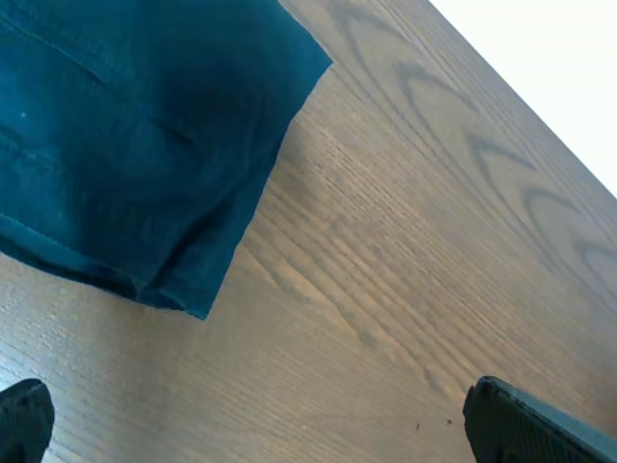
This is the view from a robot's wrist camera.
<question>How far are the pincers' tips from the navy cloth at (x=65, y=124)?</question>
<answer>0.22 m</answer>
